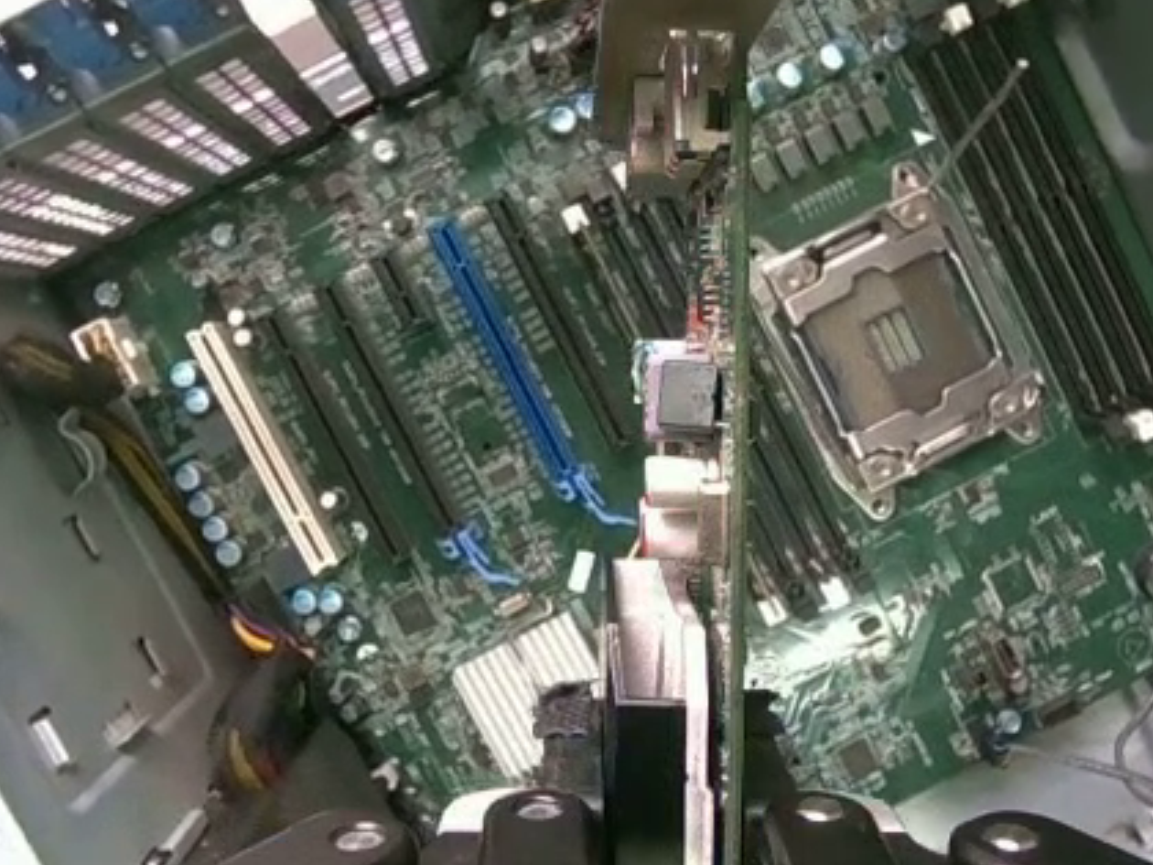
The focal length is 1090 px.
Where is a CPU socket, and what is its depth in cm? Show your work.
Location: (893, 347)
Opposite edges: (838, 228), (951, 454)
Size in the image = √((951 - 838)² + (454 - 228)²) = 253 px
True size ≈ 8.3 cm
Distance = focal length · true size / size in the image = 1090 · 8.3 / 253 = 35.8 cm
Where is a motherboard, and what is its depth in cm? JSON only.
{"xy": [388, 341], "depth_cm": 35.0}
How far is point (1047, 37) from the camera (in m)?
0.352
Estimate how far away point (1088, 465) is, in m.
0.362
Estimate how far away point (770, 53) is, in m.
0.350
